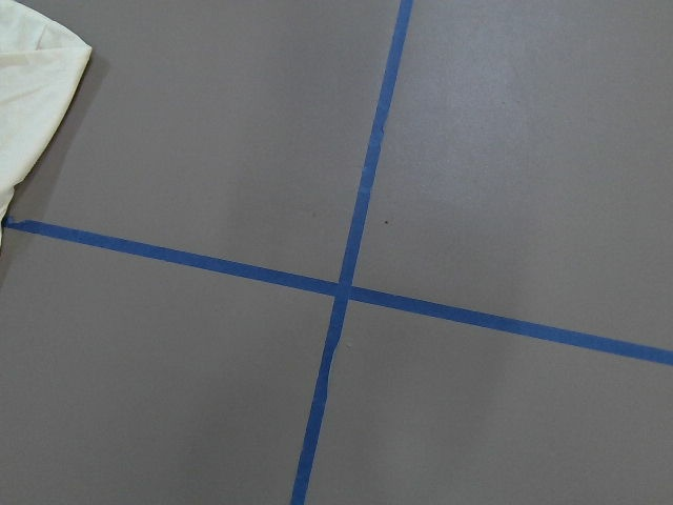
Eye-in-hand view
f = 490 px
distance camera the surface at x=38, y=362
approx. 36.3cm
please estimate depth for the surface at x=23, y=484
approx. 34.9cm
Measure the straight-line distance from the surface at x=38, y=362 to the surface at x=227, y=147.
approx. 21.6cm
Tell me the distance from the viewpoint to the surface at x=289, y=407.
approx. 34.8cm
